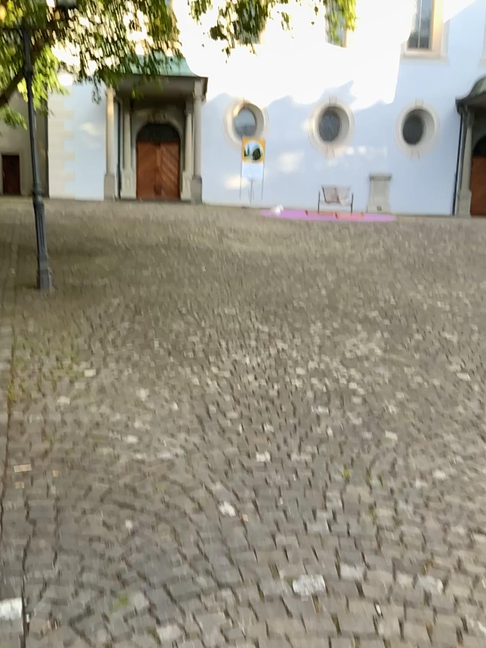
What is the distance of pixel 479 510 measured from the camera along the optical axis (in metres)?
2.80

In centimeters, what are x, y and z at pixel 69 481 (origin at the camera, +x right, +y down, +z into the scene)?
(-75, 68, 297)

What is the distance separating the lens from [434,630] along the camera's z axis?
202 centimetres

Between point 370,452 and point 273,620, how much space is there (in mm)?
1488

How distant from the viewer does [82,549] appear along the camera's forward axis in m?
2.41

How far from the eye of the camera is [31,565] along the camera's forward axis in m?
2.29

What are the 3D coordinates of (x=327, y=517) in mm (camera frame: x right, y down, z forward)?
(336, 765, 2720)

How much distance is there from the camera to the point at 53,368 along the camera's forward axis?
4.66m

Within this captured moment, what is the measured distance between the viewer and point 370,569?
2345mm

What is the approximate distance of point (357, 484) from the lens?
3035 mm

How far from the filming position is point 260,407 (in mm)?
4055

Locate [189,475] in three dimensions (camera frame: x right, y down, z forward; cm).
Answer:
(-24, 68, 308)

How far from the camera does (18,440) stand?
3.42m

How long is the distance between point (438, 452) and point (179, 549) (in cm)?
155

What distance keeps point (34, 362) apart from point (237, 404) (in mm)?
1563
